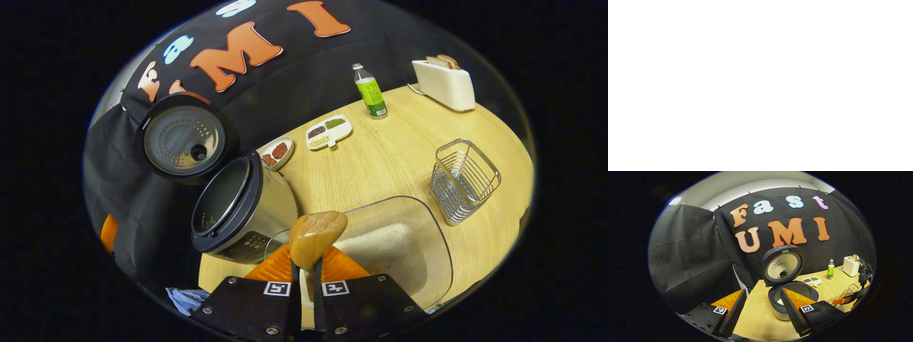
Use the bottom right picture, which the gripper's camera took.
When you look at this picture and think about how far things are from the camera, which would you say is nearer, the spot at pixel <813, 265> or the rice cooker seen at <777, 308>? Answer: The rice cooker seen at <777, 308>
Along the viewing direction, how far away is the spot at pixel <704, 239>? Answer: 719 mm
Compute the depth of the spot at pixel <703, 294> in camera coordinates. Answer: 508 mm
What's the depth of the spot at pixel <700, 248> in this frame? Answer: 646 mm
